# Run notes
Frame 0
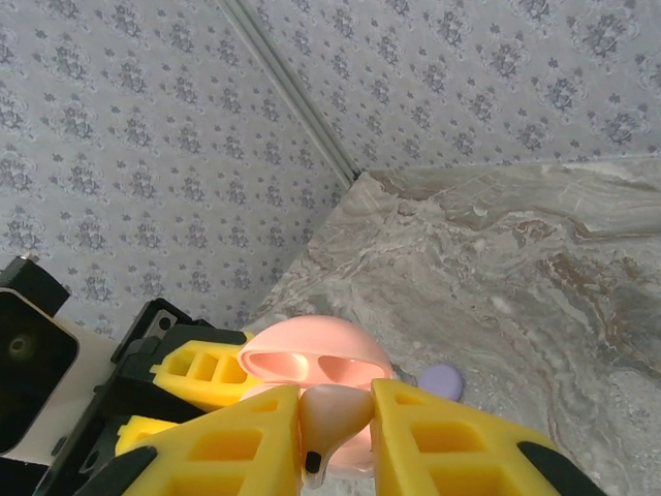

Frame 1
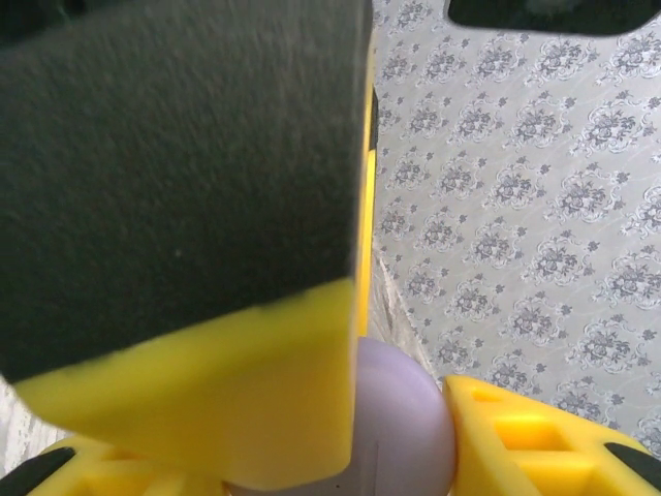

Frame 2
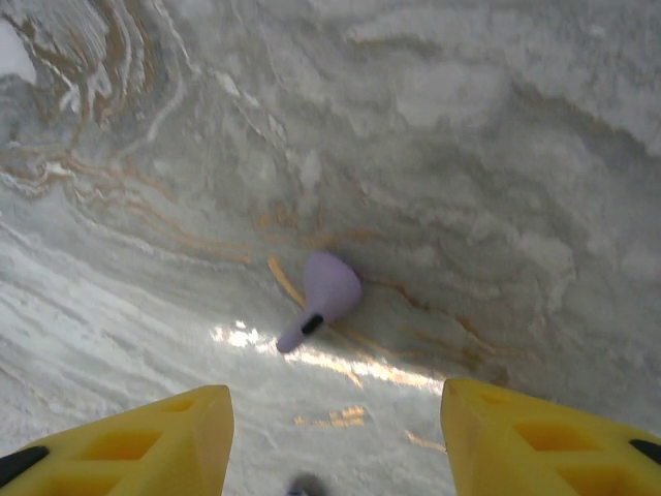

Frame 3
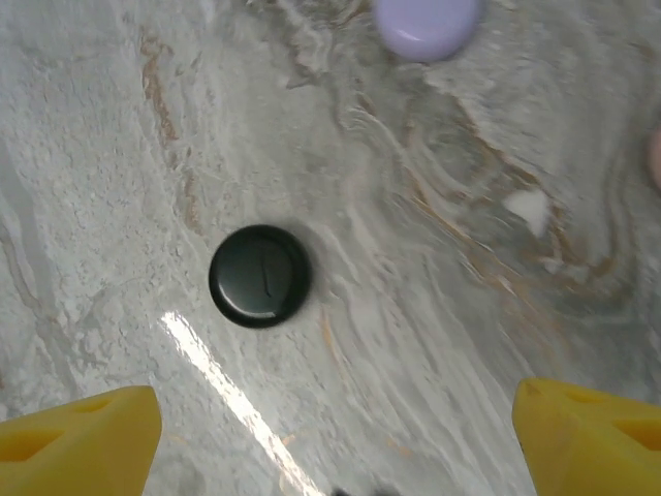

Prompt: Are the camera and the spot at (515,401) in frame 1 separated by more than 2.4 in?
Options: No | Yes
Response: Yes

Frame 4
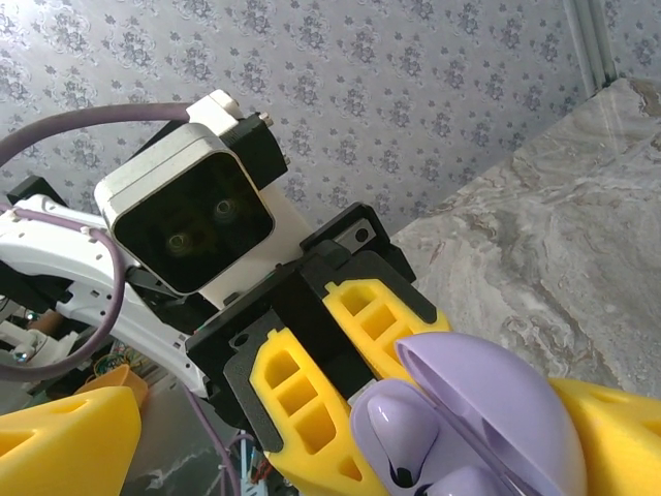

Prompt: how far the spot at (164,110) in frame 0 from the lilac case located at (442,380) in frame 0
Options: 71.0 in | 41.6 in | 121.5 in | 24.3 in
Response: 24.3 in

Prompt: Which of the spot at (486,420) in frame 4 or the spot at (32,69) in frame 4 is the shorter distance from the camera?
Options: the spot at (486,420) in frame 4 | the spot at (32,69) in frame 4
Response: the spot at (486,420) in frame 4

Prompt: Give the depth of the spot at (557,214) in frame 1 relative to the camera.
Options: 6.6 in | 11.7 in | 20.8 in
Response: 20.8 in

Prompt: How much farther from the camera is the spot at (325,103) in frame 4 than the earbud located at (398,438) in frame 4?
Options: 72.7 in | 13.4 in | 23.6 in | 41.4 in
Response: 23.6 in

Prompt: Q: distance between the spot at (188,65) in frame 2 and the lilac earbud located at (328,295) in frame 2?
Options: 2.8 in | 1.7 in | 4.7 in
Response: 2.8 in

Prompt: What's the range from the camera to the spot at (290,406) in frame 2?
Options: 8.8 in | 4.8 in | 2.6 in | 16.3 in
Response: 4.8 in

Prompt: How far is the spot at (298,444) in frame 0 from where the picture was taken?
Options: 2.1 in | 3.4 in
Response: 3.4 in

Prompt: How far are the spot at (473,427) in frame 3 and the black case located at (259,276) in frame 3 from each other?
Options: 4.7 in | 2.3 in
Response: 4.7 in

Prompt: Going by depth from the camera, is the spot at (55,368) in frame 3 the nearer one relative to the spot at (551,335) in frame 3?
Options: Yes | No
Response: No

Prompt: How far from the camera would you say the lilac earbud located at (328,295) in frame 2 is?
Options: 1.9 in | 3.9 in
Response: 3.9 in

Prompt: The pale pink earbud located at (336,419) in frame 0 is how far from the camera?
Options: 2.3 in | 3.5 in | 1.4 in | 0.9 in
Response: 3.5 in

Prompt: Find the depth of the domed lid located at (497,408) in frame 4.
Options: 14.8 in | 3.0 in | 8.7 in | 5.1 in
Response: 3.0 in

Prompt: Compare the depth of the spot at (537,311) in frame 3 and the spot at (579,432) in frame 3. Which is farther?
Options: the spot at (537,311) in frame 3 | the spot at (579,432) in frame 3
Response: the spot at (537,311) in frame 3

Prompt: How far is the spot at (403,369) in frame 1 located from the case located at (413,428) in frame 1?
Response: 0.4 in

